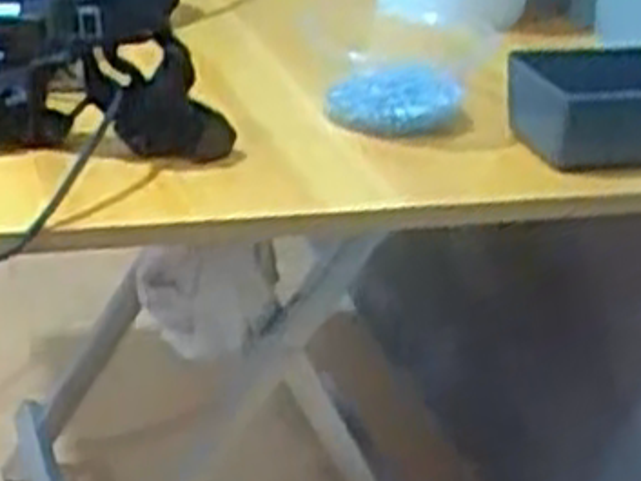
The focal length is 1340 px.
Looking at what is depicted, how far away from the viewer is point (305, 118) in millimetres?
876

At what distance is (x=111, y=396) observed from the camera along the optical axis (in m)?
1.427

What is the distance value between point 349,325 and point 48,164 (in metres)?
0.647

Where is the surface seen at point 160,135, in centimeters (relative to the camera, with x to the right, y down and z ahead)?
(-10.0, -6.5, 83.9)

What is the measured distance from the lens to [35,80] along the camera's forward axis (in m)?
0.810

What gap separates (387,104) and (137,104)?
0.166 m

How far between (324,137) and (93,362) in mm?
491

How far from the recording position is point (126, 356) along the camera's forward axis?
1.429 m

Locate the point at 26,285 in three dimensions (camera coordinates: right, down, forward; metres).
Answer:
(-0.340, 0.052, 1.540)

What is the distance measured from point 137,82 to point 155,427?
68.0cm

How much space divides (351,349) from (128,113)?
2.240 feet

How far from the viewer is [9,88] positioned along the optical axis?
0.811m

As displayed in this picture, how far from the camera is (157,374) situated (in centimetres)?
142.4

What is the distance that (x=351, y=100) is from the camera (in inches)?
35.11

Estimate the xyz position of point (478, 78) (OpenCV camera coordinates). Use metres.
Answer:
(0.104, -0.107, 0.906)

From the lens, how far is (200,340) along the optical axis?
4.170ft

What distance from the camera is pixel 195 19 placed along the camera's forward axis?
1090 millimetres
